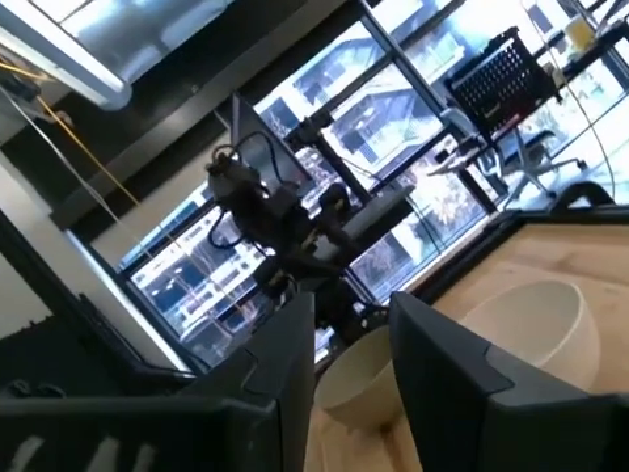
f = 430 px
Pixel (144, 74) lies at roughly 353 cm from the camera.
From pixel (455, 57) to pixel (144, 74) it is 269 cm.
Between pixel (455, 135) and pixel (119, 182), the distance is 293 cm.
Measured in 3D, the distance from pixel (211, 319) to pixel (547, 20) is 374 cm.
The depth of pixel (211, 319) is 363 cm.
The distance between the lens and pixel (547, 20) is 347 cm.
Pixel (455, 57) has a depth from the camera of 377 cm.
